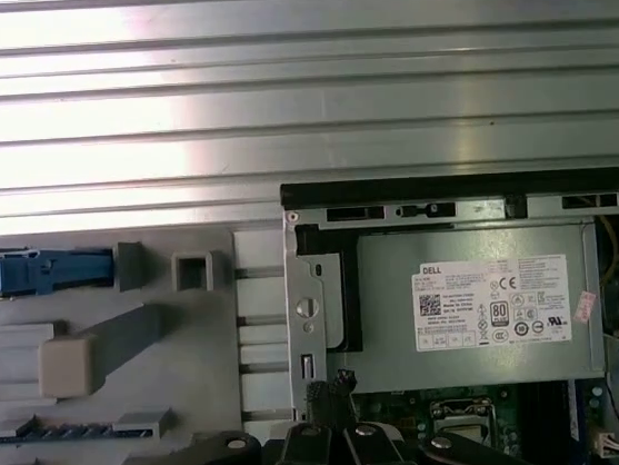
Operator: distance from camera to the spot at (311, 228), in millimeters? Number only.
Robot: 203
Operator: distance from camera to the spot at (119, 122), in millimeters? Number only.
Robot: 367
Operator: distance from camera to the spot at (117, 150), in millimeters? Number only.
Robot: 366
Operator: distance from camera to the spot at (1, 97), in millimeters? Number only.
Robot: 365
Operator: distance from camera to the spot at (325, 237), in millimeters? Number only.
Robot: 203
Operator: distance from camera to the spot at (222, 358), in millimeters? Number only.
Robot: 360
